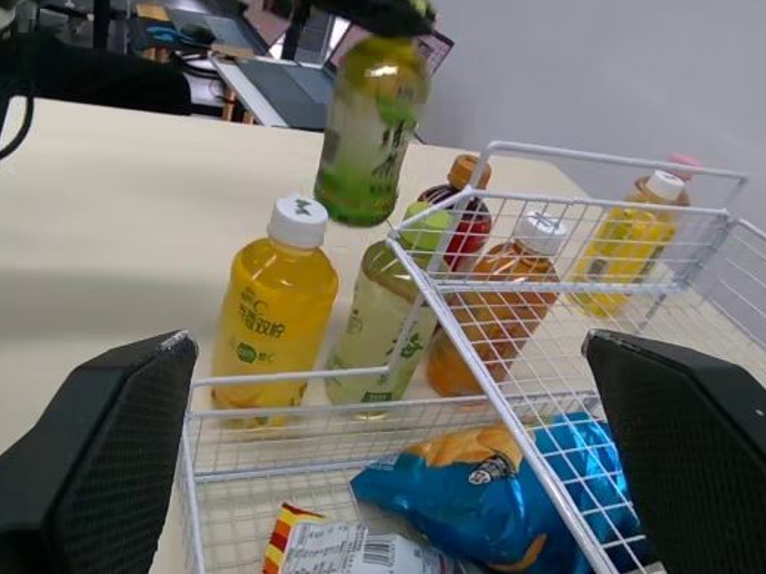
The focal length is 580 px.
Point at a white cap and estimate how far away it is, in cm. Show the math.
Location: (299, 218)
Endpoints: (273, 214), (325, 227)
Apparent span = sqrt((325 - 273)^2 + (227 - 214)^2) = 54 px
True span ≈ 2.8 cm
Distance = focal length * true span / apparent span = 580 * 2.8 / 54 = 30.1 cm
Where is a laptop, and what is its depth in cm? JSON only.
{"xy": [296, 89], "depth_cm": 122.1}
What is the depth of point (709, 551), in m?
0.070
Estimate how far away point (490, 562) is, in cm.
27.8
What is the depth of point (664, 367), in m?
0.079
